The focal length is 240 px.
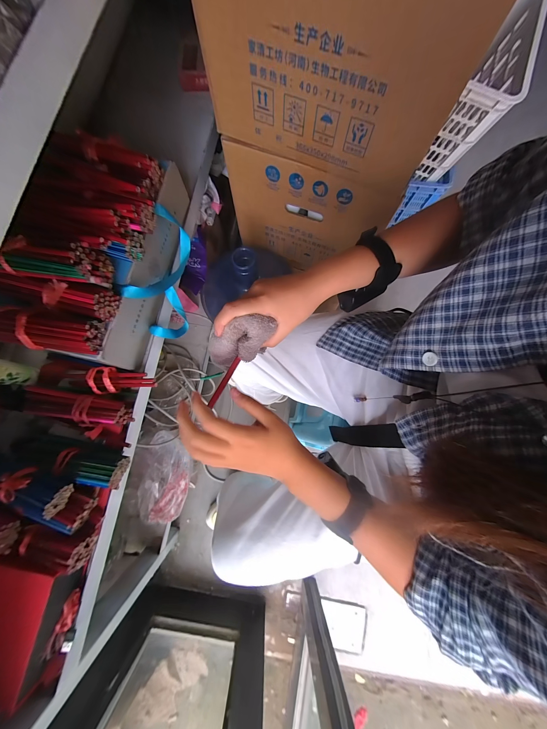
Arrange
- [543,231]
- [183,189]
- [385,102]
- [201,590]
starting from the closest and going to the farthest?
[543,231], [385,102], [183,189], [201,590]

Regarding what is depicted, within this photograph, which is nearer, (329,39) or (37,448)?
(329,39)

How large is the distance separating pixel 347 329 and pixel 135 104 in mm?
835

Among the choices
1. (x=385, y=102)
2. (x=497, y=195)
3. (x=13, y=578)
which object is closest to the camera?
(x=497, y=195)

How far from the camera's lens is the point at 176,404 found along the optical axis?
0.803 metres

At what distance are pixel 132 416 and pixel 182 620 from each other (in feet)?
2.320

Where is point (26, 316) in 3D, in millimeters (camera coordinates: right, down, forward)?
(-347, -68, 334)

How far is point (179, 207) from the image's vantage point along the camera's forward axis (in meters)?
0.501

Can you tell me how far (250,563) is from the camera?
1.264ft

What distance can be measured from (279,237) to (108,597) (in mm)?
944

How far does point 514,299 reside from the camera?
6.45 inches

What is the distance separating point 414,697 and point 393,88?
165.4cm

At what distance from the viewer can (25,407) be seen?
0.424 m

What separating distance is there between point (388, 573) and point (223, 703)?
1169 mm

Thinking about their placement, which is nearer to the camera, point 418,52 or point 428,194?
point 418,52

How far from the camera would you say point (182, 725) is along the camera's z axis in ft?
2.664

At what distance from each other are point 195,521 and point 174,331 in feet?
2.436

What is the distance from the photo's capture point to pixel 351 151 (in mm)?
373

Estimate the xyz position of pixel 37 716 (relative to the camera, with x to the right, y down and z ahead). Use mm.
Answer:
(-337, 502, 339)

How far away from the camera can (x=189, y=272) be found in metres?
0.627

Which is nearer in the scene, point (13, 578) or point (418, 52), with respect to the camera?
point (418, 52)

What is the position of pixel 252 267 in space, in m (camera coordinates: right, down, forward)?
(-0.047, -0.220, 0.541)

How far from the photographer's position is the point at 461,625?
20.6 cm
